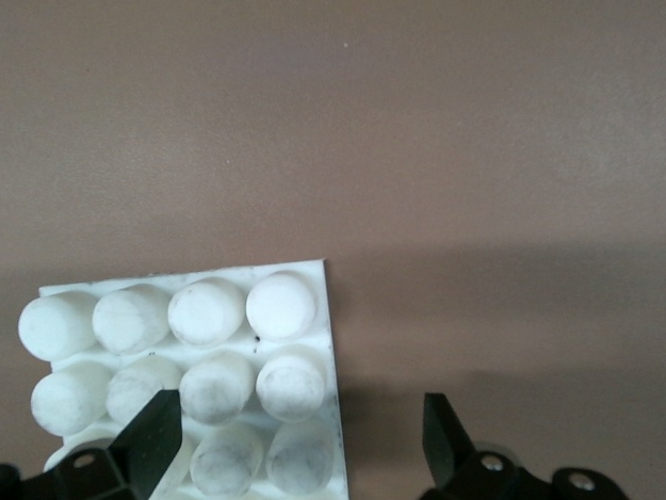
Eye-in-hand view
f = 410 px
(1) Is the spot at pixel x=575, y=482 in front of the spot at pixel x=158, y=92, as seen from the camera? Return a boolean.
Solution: True
